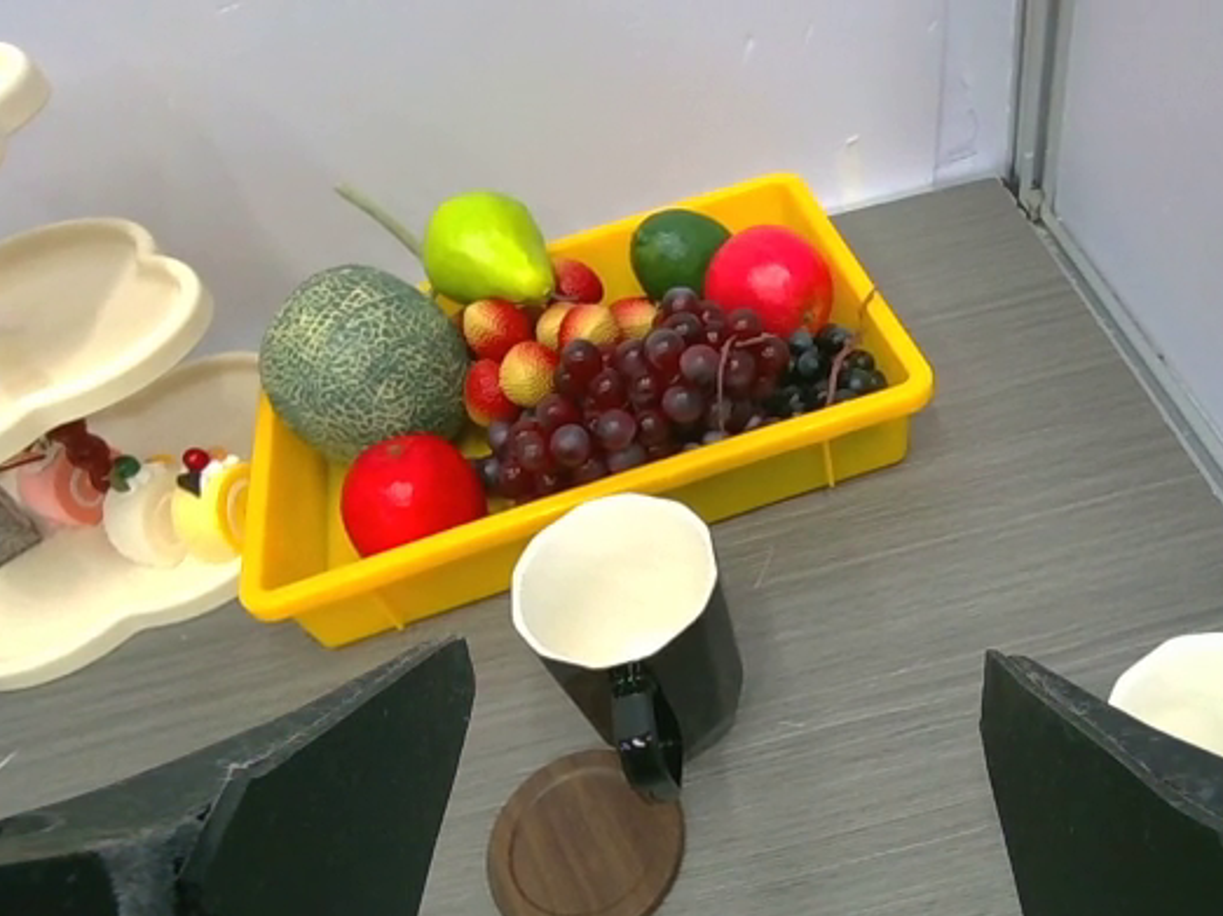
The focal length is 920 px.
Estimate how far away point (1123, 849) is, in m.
0.095
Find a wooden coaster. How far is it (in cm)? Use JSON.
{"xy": [584, 853], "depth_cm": 40.2}
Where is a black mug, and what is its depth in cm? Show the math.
Pixel: (617, 591)
Edges: (566, 516), (724, 731)
Size in the image = √((724 - 566)² + (731 - 516)²) = 267 px
True size ≈ 11.8 cm
Distance from the camera = focal length × true size / size in the image = 920 × 11.8 / 267 = 40.7 cm
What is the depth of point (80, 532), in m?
0.598
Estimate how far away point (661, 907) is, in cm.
38.8
